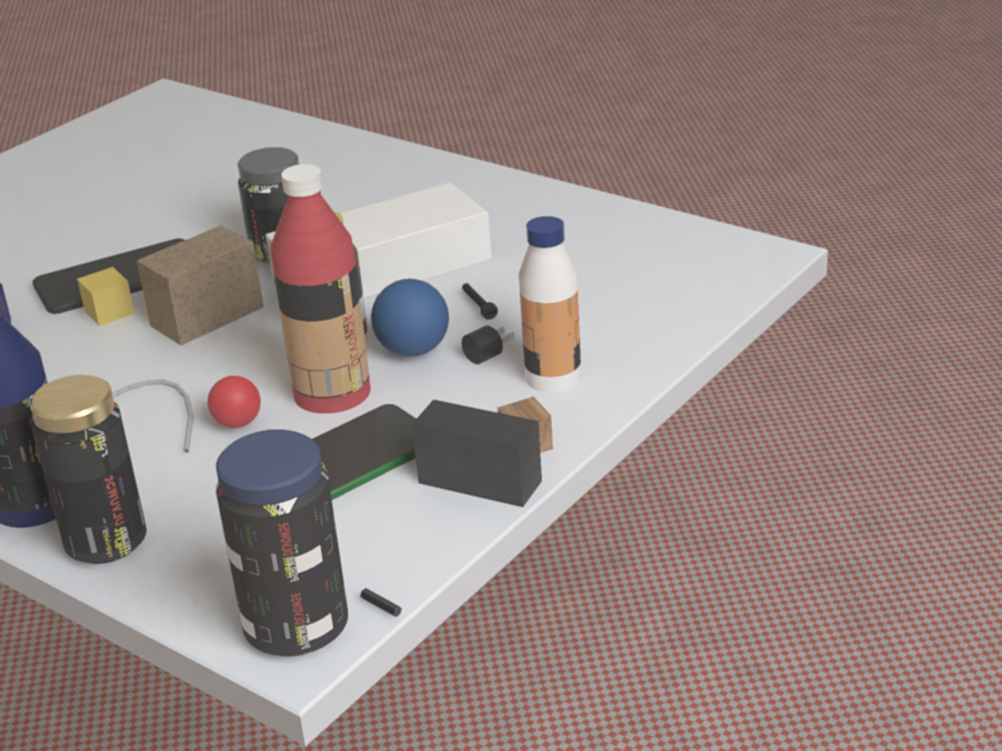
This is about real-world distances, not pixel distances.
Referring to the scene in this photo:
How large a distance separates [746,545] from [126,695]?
2.824ft

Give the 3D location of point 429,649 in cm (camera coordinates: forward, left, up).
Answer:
(211.7, 9.4, -35.9)

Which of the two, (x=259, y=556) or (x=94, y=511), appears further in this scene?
(x=94, y=511)

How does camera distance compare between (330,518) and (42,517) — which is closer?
(330,518)

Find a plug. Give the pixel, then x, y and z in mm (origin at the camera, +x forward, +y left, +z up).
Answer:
[484, 343], at (1355, 14, 27)

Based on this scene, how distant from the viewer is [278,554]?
3.345ft

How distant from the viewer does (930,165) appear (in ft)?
10.63

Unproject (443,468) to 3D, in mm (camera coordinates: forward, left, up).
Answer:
(1209, 43, -70)

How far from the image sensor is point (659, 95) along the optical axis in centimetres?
363.1

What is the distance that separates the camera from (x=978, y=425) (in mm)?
2467

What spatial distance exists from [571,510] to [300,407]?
107.1 cm

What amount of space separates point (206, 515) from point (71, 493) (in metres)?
0.12

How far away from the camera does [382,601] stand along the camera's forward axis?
110.3 cm

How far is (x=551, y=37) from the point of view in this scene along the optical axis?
397.9cm

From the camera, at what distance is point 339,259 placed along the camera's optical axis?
1.25 metres

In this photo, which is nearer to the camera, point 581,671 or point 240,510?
point 240,510

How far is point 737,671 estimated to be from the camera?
80.57 inches

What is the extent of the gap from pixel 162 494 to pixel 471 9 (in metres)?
3.13
